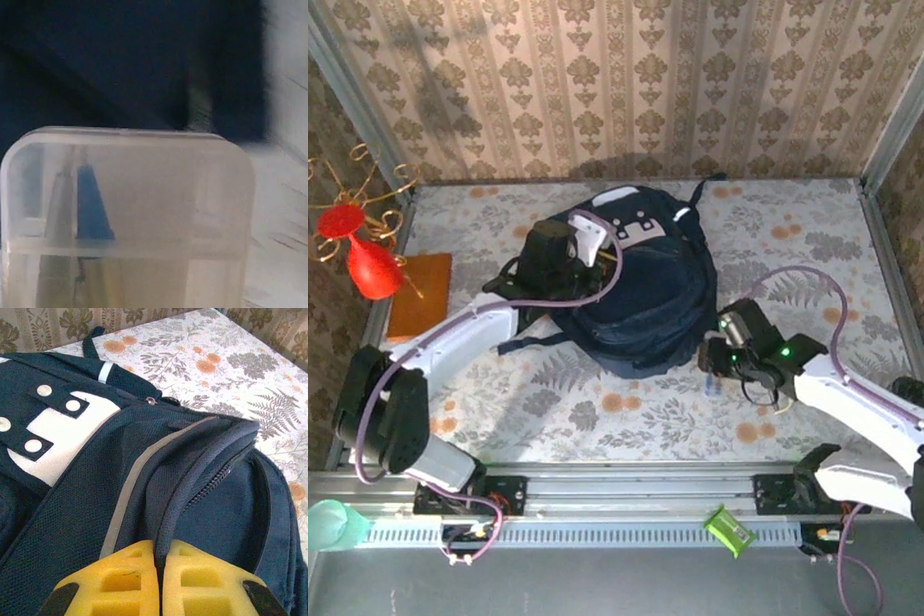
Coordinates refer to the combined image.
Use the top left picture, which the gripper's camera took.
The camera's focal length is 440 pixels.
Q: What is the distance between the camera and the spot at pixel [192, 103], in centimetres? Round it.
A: 17 cm
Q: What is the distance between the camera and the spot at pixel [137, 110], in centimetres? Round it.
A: 17 cm
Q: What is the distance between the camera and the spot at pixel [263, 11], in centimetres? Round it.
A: 16 cm
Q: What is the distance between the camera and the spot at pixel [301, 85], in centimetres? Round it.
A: 16 cm
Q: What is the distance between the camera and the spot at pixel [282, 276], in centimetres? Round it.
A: 16 cm
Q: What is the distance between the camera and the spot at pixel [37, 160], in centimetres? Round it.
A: 7 cm
